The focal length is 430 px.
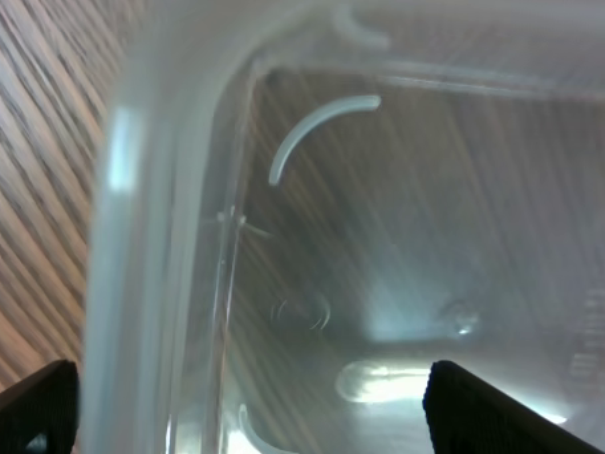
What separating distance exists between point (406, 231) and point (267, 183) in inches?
1.91

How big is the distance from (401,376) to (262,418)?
56 mm

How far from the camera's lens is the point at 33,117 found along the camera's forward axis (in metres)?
0.116

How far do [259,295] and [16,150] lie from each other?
8.8 centimetres

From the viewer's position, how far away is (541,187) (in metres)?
0.145

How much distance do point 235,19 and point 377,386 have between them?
13.7 centimetres

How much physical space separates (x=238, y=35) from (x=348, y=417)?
14.4cm

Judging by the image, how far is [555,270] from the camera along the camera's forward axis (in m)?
0.157

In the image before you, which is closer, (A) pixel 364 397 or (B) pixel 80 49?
(B) pixel 80 49

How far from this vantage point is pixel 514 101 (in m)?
0.133

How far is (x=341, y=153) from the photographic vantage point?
132 millimetres

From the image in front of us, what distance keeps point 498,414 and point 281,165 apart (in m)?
0.085

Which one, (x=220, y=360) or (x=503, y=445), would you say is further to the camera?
(x=220, y=360)

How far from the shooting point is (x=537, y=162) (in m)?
0.142

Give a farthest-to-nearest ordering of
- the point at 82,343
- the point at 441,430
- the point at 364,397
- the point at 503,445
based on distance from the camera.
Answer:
the point at 364,397, the point at 82,343, the point at 441,430, the point at 503,445

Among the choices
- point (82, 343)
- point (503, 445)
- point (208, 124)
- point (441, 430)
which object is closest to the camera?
point (503, 445)

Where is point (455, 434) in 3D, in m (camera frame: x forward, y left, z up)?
(0.086, -0.029, -0.040)

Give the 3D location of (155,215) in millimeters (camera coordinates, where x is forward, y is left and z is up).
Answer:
(129, 45, 3)

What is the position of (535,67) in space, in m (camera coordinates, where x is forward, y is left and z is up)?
(0.131, -0.066, 0.046)

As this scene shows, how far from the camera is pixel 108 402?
0.490 ft

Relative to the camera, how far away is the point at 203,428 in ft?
0.538

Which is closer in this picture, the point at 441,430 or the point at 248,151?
the point at 441,430

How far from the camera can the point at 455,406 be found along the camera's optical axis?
0.085 metres
